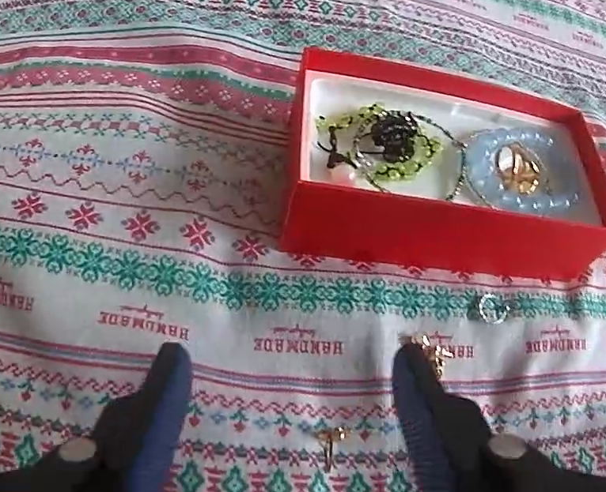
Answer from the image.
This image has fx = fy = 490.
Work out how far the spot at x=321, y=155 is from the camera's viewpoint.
226 millimetres

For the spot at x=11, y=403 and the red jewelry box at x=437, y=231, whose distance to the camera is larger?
The red jewelry box at x=437, y=231

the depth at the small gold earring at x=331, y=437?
199 millimetres

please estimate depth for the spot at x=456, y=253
236 millimetres

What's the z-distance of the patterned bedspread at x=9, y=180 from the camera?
209 millimetres

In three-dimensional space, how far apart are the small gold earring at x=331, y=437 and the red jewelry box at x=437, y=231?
104 millimetres

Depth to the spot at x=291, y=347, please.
219 millimetres

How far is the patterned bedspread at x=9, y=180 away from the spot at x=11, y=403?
109 millimetres

